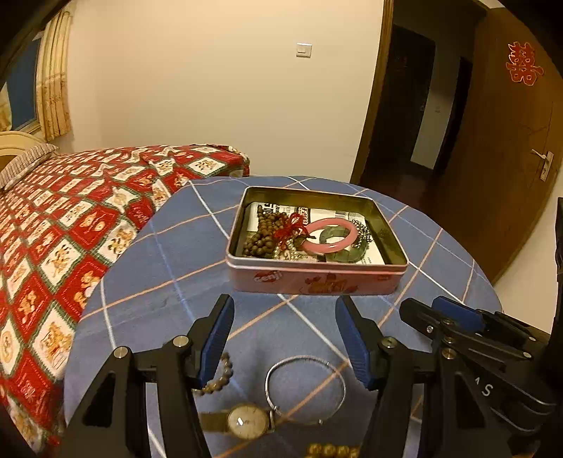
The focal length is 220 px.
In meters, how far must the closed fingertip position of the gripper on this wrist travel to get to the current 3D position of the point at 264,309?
0.086

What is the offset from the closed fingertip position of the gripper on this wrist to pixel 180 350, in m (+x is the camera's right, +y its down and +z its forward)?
(-0.039, 0.006, -0.062)

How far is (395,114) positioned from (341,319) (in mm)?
3060

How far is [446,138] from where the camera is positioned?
2163 mm

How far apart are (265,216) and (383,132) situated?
2883mm

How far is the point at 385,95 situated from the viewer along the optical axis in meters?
2.056

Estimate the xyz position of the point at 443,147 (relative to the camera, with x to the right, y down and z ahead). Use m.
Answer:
(2.313, -1.382, 2.266)

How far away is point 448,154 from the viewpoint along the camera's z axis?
2.249 m

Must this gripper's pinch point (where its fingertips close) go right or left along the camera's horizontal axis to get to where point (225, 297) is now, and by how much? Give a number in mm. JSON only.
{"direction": "left", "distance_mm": 31}

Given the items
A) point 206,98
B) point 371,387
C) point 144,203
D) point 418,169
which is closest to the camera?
point 371,387

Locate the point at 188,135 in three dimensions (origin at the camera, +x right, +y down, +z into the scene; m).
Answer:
(-0.702, -0.793, 1.345)

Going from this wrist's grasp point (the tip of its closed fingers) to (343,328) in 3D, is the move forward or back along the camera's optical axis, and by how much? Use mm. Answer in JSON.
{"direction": "back", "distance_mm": 28}

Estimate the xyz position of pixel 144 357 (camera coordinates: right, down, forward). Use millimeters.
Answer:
(-57, 47, 66)

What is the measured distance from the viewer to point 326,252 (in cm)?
25.6

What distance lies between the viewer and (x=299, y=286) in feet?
0.712

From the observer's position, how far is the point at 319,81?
101.2 cm

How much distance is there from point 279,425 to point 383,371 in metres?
0.121

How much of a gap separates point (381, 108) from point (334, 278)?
2.911m

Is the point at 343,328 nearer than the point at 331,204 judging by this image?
Yes

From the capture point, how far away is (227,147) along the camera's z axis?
616mm

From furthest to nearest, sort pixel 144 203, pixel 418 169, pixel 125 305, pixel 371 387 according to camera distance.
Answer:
pixel 418 169 → pixel 144 203 → pixel 125 305 → pixel 371 387

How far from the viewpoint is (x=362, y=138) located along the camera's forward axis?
1201mm

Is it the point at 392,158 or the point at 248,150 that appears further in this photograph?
the point at 392,158

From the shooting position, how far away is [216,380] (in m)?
0.147

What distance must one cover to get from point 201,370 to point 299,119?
1399 mm

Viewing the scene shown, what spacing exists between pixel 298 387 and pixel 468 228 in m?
1.477

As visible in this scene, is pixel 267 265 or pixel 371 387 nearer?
pixel 371 387
